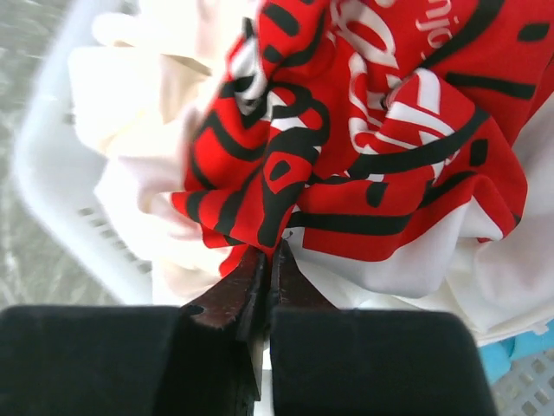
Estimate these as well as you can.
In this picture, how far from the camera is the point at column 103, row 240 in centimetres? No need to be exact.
About 19 cm
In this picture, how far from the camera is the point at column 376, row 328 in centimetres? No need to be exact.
About 3 cm
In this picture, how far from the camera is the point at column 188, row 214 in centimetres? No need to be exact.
About 15 cm
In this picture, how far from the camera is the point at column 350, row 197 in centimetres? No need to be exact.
About 13 cm
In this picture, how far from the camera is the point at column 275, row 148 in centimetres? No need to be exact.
About 13 cm
